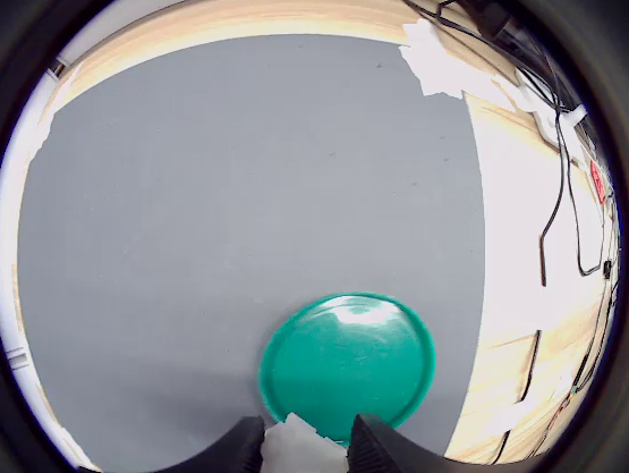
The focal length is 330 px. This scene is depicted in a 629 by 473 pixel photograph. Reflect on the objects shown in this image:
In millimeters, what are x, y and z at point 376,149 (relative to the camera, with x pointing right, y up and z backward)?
(31, 44, -154)

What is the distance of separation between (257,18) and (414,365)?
23.8 cm

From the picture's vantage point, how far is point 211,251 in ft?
0.482

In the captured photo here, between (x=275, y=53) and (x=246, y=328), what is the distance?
154 mm

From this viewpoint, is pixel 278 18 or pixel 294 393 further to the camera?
pixel 278 18

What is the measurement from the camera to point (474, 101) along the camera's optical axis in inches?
6.31

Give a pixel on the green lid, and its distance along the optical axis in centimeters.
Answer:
(351, 361), 14.2 centimeters

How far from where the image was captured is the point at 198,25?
0.522ft

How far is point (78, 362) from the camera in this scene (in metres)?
0.137

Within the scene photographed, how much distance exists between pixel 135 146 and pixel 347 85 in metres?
0.126

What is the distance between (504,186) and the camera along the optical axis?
0.512 feet

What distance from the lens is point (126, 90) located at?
0.153 meters

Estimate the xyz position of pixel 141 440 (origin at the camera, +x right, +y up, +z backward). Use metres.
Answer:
(-0.120, -0.141, -0.134)

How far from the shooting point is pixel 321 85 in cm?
15.6

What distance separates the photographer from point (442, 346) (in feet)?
0.483

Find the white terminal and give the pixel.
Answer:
(302, 461)

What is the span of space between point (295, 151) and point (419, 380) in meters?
0.132
